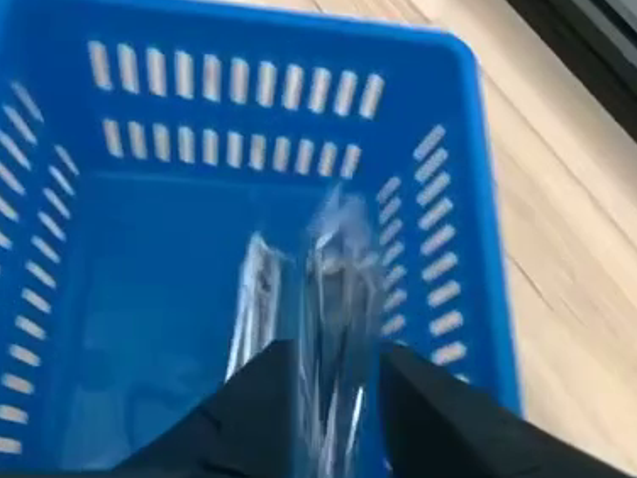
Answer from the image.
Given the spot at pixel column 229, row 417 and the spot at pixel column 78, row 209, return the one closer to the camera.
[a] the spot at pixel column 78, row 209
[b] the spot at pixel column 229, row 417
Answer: b
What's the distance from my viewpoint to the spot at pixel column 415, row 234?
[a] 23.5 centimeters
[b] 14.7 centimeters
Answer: b
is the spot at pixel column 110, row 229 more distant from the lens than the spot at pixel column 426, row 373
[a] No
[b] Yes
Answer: b
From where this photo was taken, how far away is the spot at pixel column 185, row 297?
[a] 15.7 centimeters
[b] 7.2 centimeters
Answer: a
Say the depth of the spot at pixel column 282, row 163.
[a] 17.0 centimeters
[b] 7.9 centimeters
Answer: a
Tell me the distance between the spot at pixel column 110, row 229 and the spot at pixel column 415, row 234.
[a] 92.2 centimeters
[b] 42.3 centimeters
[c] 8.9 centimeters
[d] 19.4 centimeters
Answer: c
